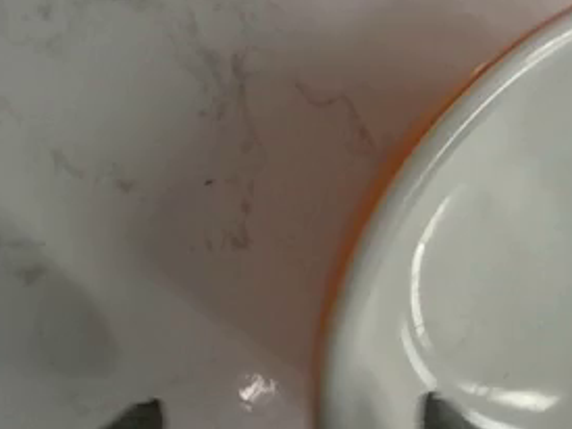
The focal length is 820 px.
Can you tell how far the spot at pixel (236, 101) is from the camera? Use a full sentence. From the lens, the spot at pixel (236, 101) is about 15.2 centimeters away.
Tell me the distance from the camera to the spot at pixel (452, 319). Use a full sentence. From the viewpoint of this photo, the spot at pixel (452, 319) is 15.7 centimeters away.
Guess how far the spot at pixel (84, 101) is from the lens. Use a full sentence. The spot at pixel (84, 101) appears at a camera distance of 14.5 centimeters.
30 centimeters — is the spot at pixel (148, 171) closer than that to the camera? Reply YES or NO. YES
